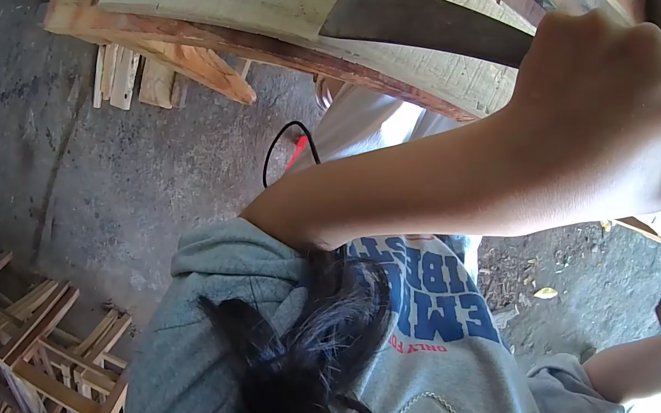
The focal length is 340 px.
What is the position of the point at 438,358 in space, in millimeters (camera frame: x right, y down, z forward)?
(80, 111, 223)

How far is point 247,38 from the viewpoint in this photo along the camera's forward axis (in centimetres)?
20.1

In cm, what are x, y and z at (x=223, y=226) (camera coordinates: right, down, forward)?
(-7.3, 1.3, 22.6)

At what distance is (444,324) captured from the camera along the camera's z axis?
0.268 m

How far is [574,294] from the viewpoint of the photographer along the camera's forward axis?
1175 mm

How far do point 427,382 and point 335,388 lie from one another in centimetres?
7.7

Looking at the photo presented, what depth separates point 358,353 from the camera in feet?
0.632

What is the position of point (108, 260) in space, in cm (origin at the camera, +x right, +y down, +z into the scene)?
(-87.6, 19.5, 111.6)

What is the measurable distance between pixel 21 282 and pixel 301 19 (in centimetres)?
184.6

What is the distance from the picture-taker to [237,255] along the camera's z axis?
0.212 metres

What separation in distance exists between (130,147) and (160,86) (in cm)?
23.8

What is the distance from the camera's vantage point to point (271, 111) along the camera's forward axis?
1.070 metres

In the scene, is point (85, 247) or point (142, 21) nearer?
point (142, 21)

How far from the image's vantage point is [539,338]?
1224mm

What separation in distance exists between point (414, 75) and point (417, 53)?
1.4 centimetres

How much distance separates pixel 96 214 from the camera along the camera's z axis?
108.1 centimetres

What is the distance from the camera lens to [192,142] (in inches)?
42.15

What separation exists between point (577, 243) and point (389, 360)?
1389 mm

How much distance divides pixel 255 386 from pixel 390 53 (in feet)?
0.665
